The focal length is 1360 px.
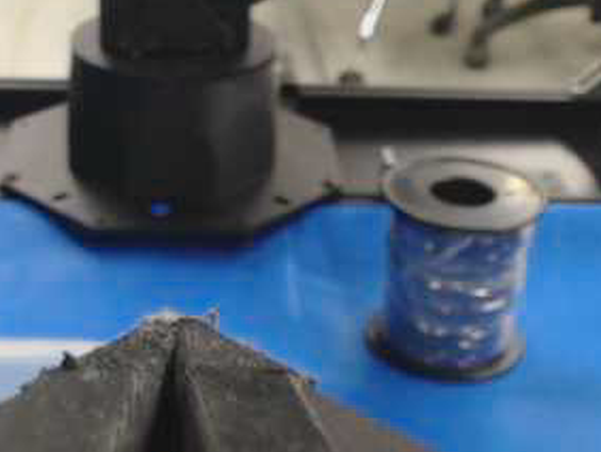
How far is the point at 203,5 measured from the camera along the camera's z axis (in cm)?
66.2

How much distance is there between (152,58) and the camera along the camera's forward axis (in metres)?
0.673

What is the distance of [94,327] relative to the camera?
60.6 cm

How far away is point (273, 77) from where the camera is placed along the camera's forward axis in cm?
70.9

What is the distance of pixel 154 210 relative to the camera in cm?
69.1

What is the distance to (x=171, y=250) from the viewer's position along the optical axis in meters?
0.679

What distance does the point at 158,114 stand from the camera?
671mm
